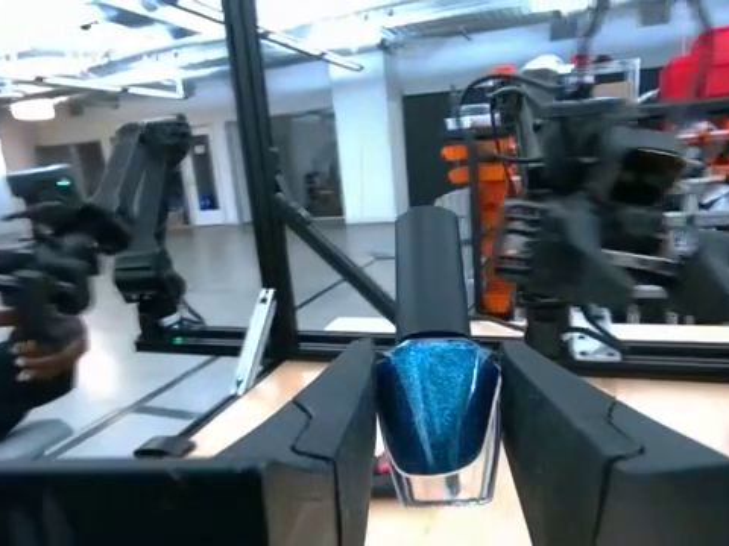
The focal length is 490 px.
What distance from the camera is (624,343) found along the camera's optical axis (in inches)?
23.13

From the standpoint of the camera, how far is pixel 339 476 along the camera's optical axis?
0.199 feet

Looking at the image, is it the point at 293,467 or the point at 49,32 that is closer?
the point at 293,467

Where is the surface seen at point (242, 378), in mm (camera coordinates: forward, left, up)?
(629, 154, -134)

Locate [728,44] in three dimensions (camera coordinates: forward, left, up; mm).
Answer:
(1715, -1323, 832)

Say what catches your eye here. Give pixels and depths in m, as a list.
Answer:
- blue glitter nail polish bottle (438, 410): 0.088 m

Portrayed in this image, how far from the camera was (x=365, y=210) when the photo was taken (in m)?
5.210

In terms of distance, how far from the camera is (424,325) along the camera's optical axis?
9.8 centimetres

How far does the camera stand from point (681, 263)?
0.322 metres

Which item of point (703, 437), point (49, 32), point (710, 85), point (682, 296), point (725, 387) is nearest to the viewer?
point (682, 296)

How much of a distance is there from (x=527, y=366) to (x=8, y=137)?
19.216ft

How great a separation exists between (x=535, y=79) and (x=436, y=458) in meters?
0.570

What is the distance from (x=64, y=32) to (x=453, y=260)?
5679 mm

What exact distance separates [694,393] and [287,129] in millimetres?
5079

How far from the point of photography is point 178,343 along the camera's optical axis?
0.788m

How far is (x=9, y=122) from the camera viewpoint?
15.419ft

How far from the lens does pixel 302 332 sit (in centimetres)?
73.7

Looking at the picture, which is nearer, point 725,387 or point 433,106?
point 725,387
